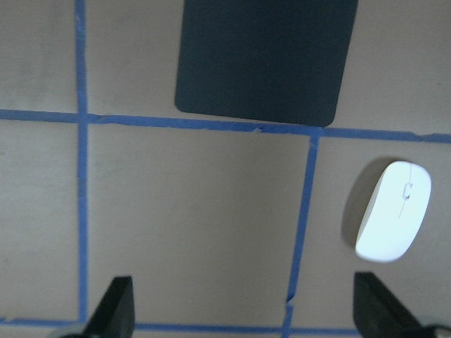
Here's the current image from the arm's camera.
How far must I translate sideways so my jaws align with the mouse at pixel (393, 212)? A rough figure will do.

Right 17 centimetres

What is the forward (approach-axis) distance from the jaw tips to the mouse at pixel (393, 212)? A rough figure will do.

21 centimetres

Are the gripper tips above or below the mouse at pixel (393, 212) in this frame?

Below

